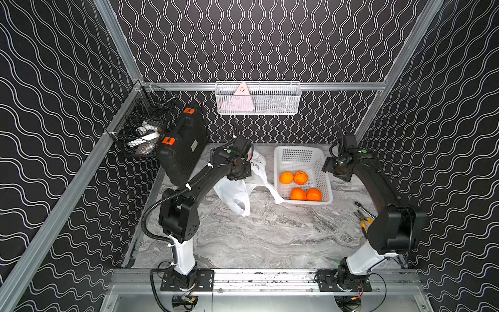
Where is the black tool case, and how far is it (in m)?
(179, 152), 0.898 m
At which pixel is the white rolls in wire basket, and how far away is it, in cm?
(148, 134), 76.4 cm
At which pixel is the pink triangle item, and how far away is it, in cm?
(241, 100), 88.0 cm
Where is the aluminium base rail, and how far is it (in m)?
(225, 281), 0.770 m
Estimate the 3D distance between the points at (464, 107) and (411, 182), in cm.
32.0
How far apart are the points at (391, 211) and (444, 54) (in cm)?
63.5
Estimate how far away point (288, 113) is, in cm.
93.2
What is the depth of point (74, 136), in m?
0.60
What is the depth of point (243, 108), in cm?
91.0
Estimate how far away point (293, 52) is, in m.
0.86
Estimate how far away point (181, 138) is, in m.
0.90
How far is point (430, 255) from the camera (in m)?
0.71
